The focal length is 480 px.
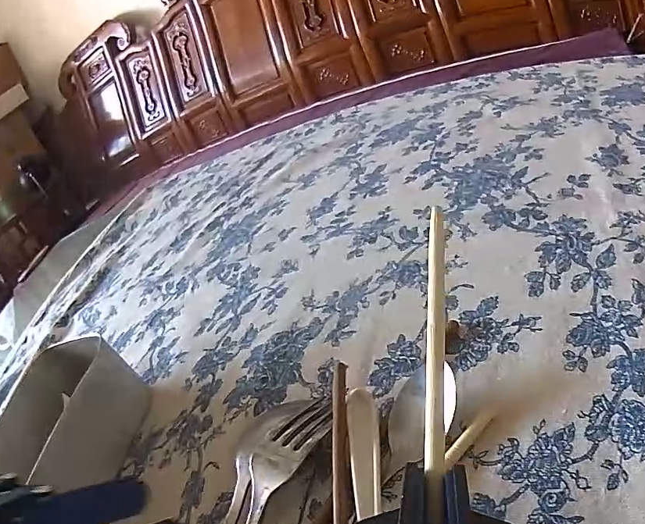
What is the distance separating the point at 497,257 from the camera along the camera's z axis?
25.6 centimetres

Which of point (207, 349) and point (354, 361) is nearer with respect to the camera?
point (354, 361)

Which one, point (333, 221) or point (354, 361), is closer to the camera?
point (354, 361)

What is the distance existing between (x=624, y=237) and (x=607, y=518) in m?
0.16

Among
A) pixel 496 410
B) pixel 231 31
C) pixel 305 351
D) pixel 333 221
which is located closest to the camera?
pixel 496 410

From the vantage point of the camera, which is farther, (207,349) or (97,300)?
(97,300)

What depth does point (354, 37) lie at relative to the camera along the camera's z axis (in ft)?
4.00

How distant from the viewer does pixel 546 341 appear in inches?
7.62

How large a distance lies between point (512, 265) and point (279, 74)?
1280mm

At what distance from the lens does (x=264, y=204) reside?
0.48 m

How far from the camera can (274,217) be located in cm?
44.2

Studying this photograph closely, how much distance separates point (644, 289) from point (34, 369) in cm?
42.0

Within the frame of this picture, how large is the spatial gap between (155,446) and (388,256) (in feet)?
0.61

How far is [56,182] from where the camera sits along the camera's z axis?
1.85m

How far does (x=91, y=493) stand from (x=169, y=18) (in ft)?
5.40

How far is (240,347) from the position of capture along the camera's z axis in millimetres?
302

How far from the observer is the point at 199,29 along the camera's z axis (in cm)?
142.1

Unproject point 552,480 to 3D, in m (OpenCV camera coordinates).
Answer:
(0.079, 0.076, 0.142)

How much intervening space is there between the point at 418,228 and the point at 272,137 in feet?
1.48

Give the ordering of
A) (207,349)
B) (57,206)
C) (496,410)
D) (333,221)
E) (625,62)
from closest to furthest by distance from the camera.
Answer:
(496,410) < (207,349) < (333,221) < (625,62) < (57,206)

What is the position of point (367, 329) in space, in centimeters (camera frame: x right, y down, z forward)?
(2.4, 3.6, 25.6)

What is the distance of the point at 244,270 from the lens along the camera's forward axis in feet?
1.24

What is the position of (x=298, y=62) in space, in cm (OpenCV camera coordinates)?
(-9.5, -58.2, 132.7)
